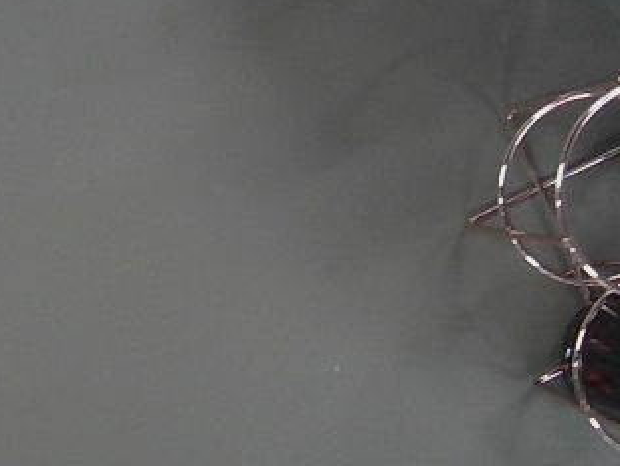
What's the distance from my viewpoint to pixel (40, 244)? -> Somewhere near 418 millimeters.
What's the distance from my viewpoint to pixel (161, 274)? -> Somewhere near 427 millimeters.
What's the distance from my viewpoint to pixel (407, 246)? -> Somewhere near 445 millimeters.
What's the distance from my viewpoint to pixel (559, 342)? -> Somewhere near 458 millimeters.
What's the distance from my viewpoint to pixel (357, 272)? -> Somewhere near 441 millimeters.
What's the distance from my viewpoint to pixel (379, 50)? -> Somewhere near 440 millimeters.
